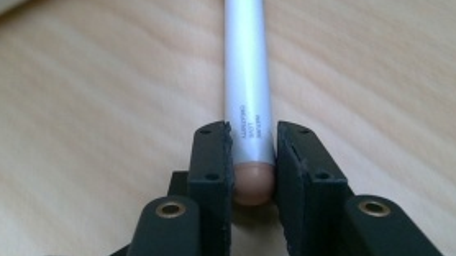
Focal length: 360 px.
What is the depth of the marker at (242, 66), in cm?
10.5
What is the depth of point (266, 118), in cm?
9.8
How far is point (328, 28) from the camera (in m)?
0.14
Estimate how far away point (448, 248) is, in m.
0.11
